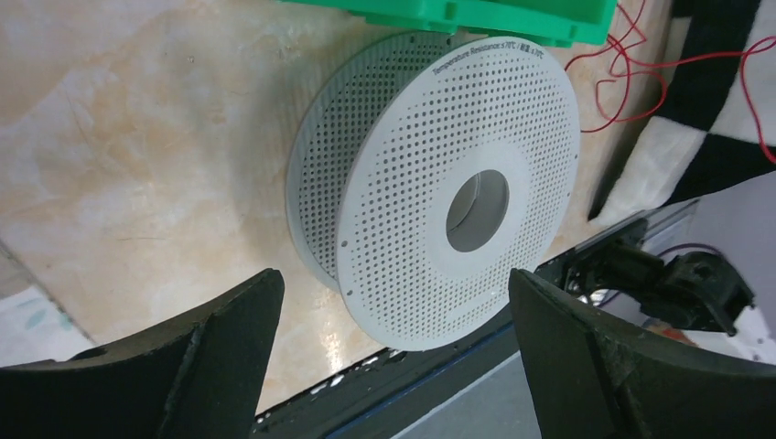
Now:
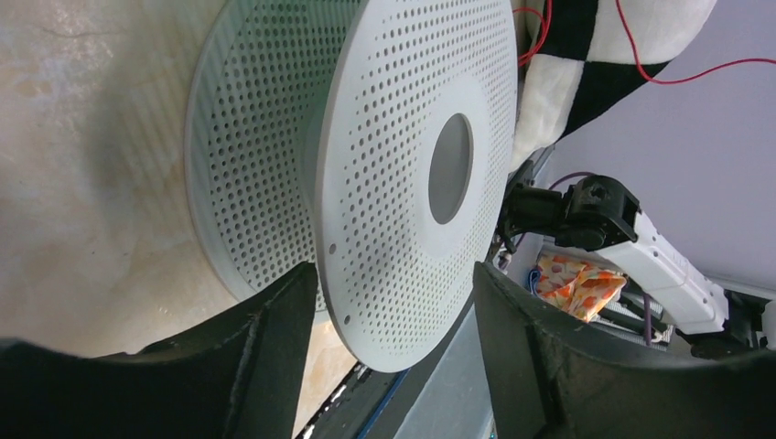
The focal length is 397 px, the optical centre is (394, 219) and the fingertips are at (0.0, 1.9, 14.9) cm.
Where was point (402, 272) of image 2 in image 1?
[406, 275]
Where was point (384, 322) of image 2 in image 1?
[384, 306]
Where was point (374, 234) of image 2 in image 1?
[382, 243]
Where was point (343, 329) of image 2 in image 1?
[346, 299]
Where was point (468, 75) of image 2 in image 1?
[507, 141]
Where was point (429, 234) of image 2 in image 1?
[442, 256]
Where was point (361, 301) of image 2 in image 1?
[363, 284]
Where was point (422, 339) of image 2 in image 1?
[424, 334]
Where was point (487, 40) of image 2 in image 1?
[536, 115]
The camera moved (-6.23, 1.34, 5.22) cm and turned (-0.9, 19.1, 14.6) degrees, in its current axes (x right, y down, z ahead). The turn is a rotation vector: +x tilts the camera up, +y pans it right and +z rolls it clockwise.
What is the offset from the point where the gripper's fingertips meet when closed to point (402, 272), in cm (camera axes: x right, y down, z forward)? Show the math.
In image 1: (406, 275)
Lens distortion: small
With the camera's turn undone = (406, 275) rotated by (0.9, -19.1, -14.6) degrees = (285, 283)
Parallax in x = 285 - 402 = -117 px
Pixels from centre = 285 - 394 = -109 px
Depth = (focal length * move right - pixels from centre * move ahead) / parallax = (397 * (-6.23) - (-109) * 5.22) / (-117) = (-2473.31 - (-568.98)) / (-117) = -1904.33 / (-117) = 16.3 cm
Right of the camera = (x - centre x) * depth / focal length = (402 - 394) * 16.3 / 397 = 0.3 cm
Down from the camera = (y - centre y) * depth / focal length = (272 - 219) * 16.3 / 397 = 2.2 cm
From the fingertips = (right, down, depth) - fingertips = (0.3, 2.2, 16.3) - (0.0, 1.9, 14.9) = (0.3, 0.3, 1.4) cm
Is that point where the fingertips would close? maybe
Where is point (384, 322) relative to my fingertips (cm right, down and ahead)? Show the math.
In image 1: (384, 306)
Lens distortion: small
With the camera's turn undone = (384, 306) rotated by (0.9, -19.1, -14.6) degrees = (271, 321)
Parallax in x = 271 - 384 = -113 px
Pixels from centre = 271 - 394 = -123 px
Depth = (focal length * move right - pixels from centre * move ahead) / parallax = (397 * (-6.23) - (-123) * 5.22) / (-113) = (-2473.31 - (-642.06)) / (-113) = -1831.25 / (-113) = 16.2 cm
Right of the camera = (x - centre x) * depth / focal length = (384 - 394) * 16.2 / 397 = -0.4 cm
Down from the camera = (y - centre y) * depth / focal length = (322 - 219) * 16.2 / 397 = 4.2 cm
From the fingertips = (right, down, depth) - fingertips = (-0.4, 4.2, 16.2) - (0.0, 1.9, 14.9) = (-0.4, 2.3, 1.3) cm
Is that point where the fingertips would close? no
